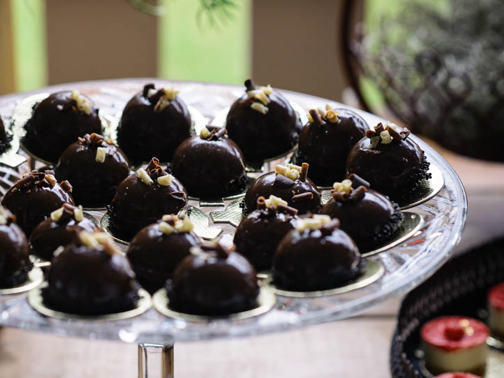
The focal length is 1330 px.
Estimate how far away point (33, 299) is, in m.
0.668
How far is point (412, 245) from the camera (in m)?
0.706
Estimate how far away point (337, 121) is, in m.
0.813
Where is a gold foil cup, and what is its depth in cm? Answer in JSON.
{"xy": [63, 316], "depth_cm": 65.2}
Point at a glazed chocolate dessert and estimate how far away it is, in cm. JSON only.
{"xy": [91, 278], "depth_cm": 65.6}
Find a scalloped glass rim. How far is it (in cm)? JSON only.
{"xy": [149, 323], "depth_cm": 64.8}
